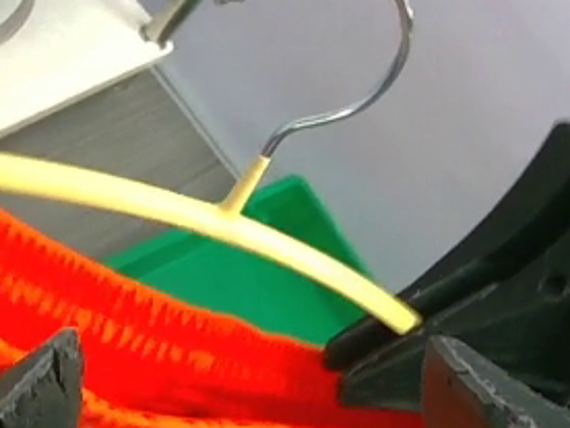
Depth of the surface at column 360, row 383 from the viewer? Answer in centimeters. Approximately 27.4 centimeters
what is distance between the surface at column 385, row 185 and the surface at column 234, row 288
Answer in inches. Approximately 8.2 inches
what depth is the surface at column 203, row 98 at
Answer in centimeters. Approximately 89.7 centimeters
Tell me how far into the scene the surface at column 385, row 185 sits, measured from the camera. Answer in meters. Approximately 0.864 meters
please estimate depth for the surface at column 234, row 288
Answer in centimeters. Approximately 76.6 centimeters
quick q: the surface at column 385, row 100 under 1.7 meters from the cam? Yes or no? Yes
